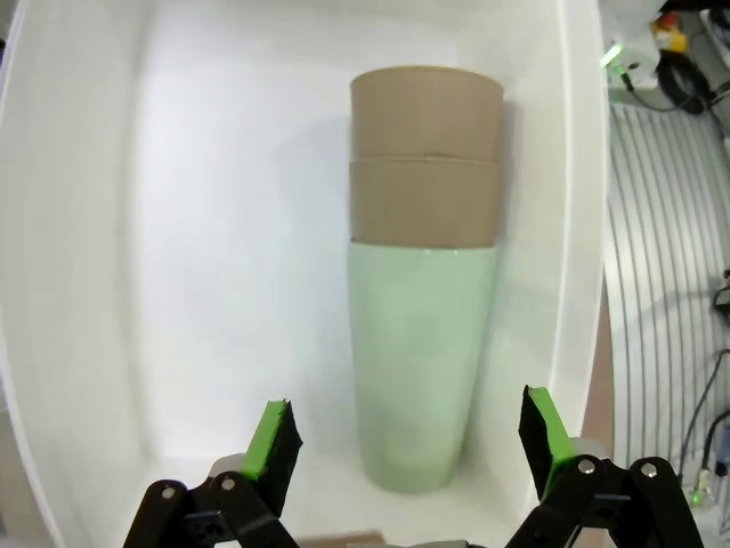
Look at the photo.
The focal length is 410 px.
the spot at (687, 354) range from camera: 49.4 centimetres
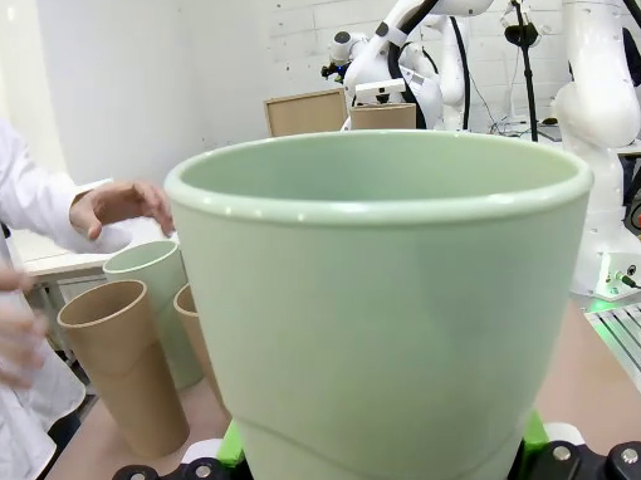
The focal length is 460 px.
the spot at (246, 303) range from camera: 6.2 centimetres
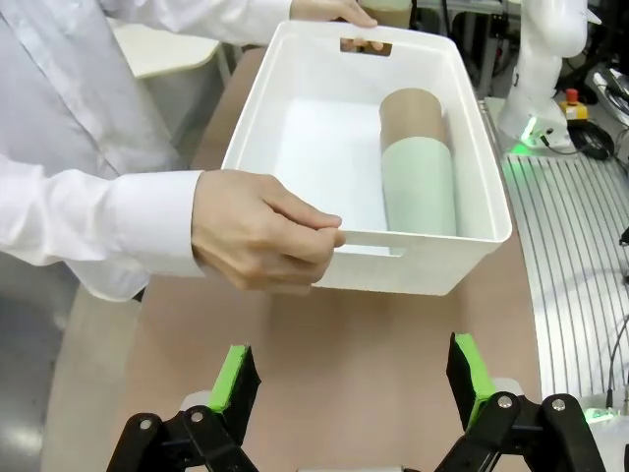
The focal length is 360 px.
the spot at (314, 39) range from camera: 44.7 centimetres
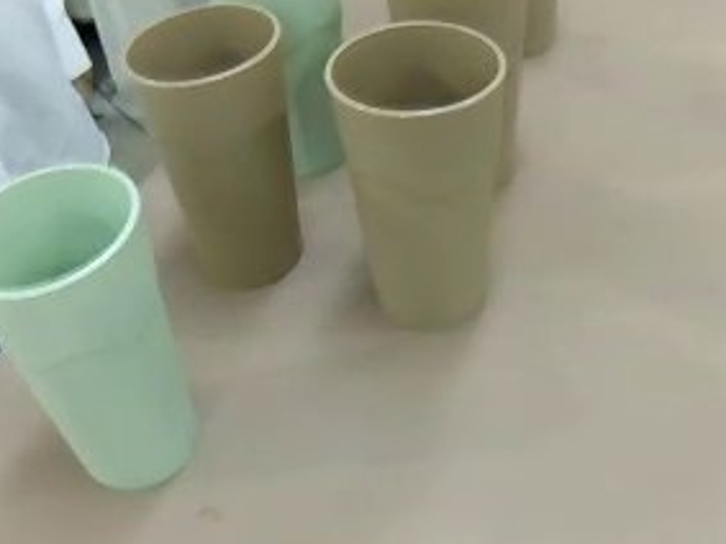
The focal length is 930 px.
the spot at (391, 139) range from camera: 43.5 centimetres
